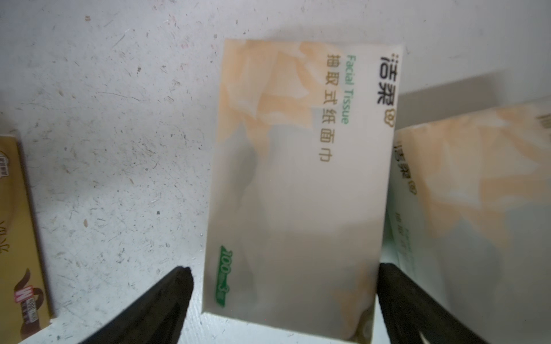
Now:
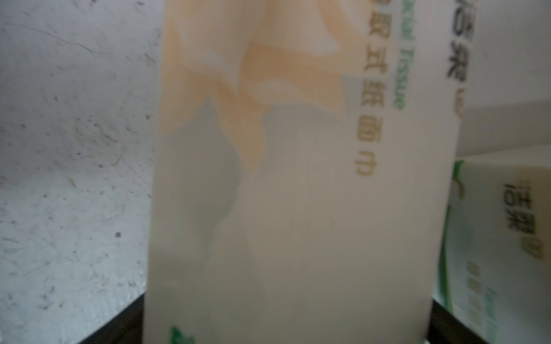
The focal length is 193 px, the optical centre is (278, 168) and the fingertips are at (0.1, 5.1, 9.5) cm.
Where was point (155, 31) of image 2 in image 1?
[173, 81]
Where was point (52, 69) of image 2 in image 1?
[119, 114]
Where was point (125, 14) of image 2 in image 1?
[155, 74]
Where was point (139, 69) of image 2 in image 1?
[165, 106]
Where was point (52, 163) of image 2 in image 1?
[121, 170]
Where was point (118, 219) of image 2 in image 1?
[157, 202]
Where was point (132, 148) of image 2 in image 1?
[163, 156]
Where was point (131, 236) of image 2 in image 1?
[165, 213]
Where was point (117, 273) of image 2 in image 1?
[158, 238]
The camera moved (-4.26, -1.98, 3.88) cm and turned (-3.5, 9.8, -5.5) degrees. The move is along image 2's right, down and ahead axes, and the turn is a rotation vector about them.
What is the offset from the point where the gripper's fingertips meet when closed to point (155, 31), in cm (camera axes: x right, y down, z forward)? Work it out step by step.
Match in image 1: (173, 81)
Lens distortion: small
With the camera's turn undone = (173, 81) rotated by (3.5, -9.8, 5.5) degrees = (132, 42)
Shift in x = 132 - 155 = -23 px
Pixels from centre = 132 - 278 = -146 px
Depth = (focal length × move right - pixels from centre × move ahead) / shift = (193 × (-4.26) - (-146) × 3.88) / (-23) = (-822.18 - (-566.48)) / (-23) = -255.7 / (-23) = 11.1 cm
Right of the camera ≈ -7.2 cm
Down from the camera ≈ -7.4 cm
Offset = (right, down, depth) - fingertips = (-7.2, -7.4, 11.1) - (0.1, 5.1, 9.5) = (-7.3, -12.5, 1.6) cm
Between the fingers? no
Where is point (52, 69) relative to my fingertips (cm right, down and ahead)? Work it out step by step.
Match in image 1: (119, 114)
Lens distortion: small
With the camera's turn undone = (119, 114) rotated by (3.5, -9.8, 5.5) degrees = (57, 70)
Shift in x = 57 - 52 = 5 px, too small to triangulate
Depth ≈ 10.4 cm
Right of the camera ≈ -12.3 cm
Down from the camera ≈ -5.0 cm
Offset = (right, down, depth) - fingertips = (-12.3, -5.0, 10.4) - (0.1, 5.1, 9.5) = (-12.4, -10.1, 0.9) cm
Between the fingers? no
